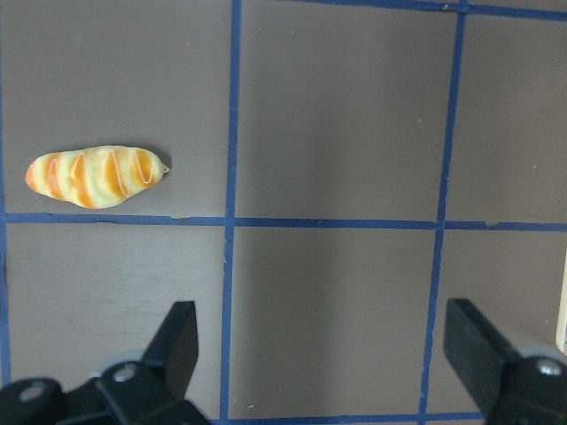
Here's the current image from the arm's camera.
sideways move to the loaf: left: 21 centimetres
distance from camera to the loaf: 40 centimetres
